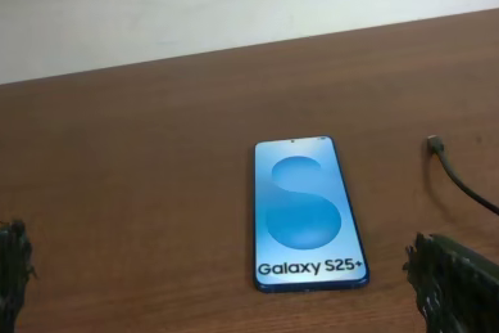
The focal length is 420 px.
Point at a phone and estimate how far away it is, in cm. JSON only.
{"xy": [311, 259], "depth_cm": 28.6}
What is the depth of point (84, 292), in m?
0.290
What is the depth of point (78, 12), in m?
0.575
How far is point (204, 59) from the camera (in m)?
0.597
